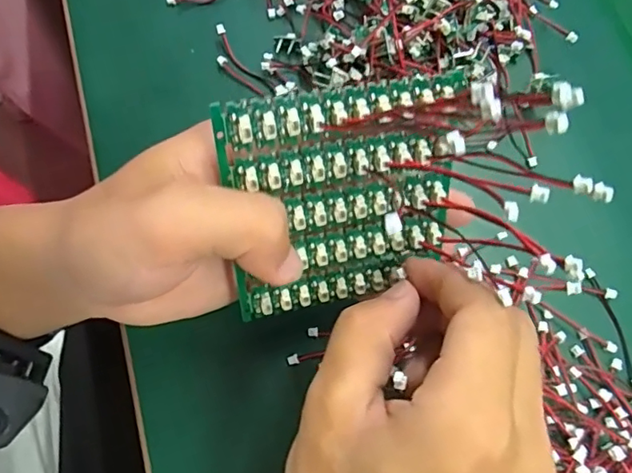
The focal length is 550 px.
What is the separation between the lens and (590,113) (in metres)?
0.295

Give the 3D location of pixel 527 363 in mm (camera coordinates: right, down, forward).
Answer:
(64, 38, 164)

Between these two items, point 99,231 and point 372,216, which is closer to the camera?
point 99,231

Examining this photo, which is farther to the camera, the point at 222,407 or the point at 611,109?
the point at 611,109

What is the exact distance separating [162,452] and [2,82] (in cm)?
65.5

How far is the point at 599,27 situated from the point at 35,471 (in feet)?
1.429

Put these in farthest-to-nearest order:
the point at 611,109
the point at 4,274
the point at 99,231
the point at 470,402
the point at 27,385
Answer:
the point at 611,109 > the point at 27,385 > the point at 4,274 > the point at 99,231 > the point at 470,402

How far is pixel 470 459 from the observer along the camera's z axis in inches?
5.39

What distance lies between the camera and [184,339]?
0.251 meters

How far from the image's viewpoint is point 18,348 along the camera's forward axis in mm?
237

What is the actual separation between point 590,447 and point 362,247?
0.134 metres

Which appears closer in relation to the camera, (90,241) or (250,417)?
(90,241)

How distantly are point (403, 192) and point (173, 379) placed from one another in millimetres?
138

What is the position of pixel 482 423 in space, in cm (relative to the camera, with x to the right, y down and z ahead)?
(4.3, 4.8, 14.0)

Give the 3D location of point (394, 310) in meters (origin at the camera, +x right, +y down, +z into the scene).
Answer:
(0.027, 0.025, 0.185)

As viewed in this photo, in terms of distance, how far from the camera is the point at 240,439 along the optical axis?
250mm

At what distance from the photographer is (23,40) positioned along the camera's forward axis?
27.13 inches

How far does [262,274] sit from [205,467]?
123 mm

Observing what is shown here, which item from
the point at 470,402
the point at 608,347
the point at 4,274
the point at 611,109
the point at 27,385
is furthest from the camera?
the point at 611,109

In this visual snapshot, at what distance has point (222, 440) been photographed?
0.250m

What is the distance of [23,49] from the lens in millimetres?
696

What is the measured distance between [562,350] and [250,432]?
0.148 metres

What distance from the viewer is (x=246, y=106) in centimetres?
16.6
